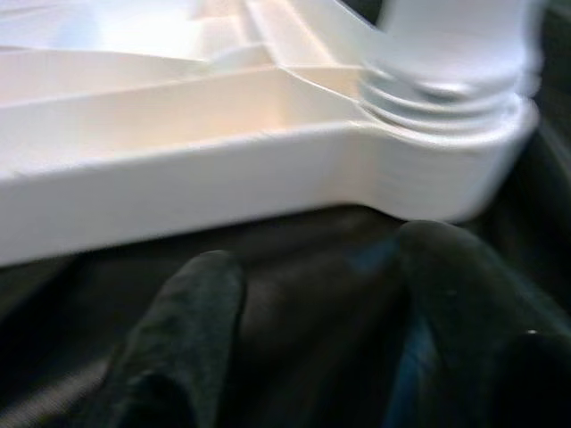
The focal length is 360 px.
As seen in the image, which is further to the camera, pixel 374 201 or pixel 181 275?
pixel 374 201

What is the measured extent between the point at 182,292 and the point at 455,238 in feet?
0.20

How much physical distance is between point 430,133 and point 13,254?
5.68 inches

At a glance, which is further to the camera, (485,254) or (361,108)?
(361,108)

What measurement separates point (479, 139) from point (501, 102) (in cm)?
1.5

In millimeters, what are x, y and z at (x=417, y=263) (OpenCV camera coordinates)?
(31, 13, 85)

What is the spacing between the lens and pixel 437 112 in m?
0.11

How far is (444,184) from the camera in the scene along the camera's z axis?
115mm

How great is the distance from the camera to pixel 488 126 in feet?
0.35

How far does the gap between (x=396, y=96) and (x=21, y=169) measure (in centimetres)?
11.6

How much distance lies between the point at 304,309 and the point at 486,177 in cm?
7.3

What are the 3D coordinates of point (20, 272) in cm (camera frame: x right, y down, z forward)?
(-9.0, 2.1, 12.2)

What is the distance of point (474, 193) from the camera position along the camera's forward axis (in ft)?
0.39

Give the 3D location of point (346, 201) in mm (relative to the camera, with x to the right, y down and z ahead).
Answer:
(23, -3, 140)

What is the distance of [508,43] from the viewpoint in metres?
0.09

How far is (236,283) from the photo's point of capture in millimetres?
92

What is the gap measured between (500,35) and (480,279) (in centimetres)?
6.3

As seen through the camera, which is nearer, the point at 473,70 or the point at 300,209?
the point at 473,70

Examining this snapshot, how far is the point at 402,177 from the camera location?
4.70 inches

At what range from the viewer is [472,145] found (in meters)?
0.11

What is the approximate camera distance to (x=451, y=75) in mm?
100
